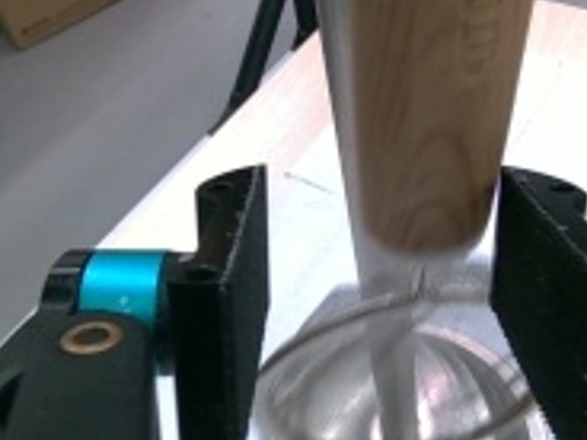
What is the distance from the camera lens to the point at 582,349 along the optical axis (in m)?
0.081

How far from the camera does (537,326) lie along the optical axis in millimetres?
94

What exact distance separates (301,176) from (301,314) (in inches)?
4.41

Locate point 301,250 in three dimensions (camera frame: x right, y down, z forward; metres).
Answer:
(0.006, 0.019, 0.450)

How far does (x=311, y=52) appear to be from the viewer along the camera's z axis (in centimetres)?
59.9

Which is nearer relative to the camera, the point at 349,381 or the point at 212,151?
the point at 349,381

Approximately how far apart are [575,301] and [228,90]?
146.3cm

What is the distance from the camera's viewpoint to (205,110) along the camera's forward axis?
1.474 m

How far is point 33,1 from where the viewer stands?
1.654 m

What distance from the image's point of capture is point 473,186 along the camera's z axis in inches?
4.29

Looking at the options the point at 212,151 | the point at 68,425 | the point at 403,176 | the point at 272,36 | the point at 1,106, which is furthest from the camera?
the point at 1,106

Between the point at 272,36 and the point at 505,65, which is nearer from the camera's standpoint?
the point at 505,65

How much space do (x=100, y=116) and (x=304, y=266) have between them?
118.0 centimetres

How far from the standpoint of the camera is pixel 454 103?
0.092 metres

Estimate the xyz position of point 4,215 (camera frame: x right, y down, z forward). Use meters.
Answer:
(-0.560, -0.011, 1.363)

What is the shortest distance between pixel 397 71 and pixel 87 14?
1.824 m

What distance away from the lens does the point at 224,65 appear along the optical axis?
1566 mm
